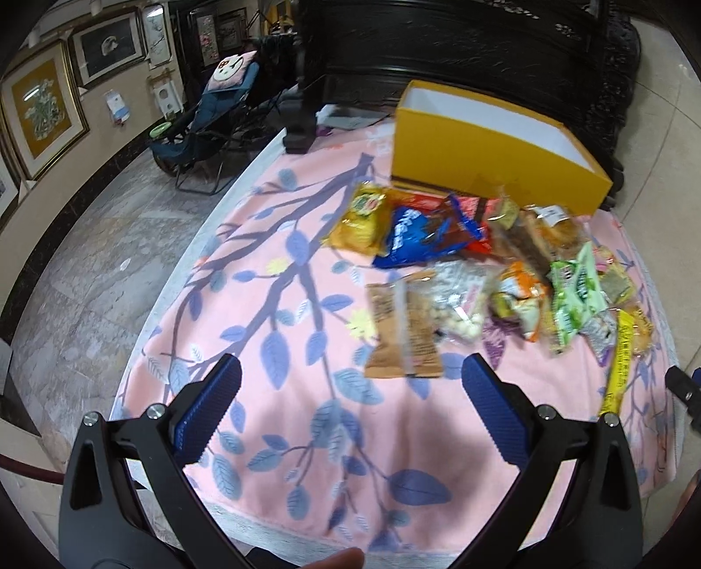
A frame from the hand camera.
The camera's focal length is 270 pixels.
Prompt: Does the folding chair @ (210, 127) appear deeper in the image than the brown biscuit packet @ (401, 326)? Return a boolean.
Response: True

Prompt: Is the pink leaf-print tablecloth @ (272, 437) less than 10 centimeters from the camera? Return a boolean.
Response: False

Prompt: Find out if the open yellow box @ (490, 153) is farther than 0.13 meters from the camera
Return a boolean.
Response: True

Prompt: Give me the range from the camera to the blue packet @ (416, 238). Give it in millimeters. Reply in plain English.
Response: From the viewpoint of this photo, the blue packet @ (416, 238) is 256 millimeters away.

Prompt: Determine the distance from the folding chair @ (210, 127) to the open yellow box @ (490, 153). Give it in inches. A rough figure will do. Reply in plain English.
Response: The distance of the folding chair @ (210, 127) from the open yellow box @ (490, 153) is about 63 inches.

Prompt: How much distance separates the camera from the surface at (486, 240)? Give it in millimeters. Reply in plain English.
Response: Relative to the camera, the surface at (486, 240) sits at a depth of 265 millimeters.

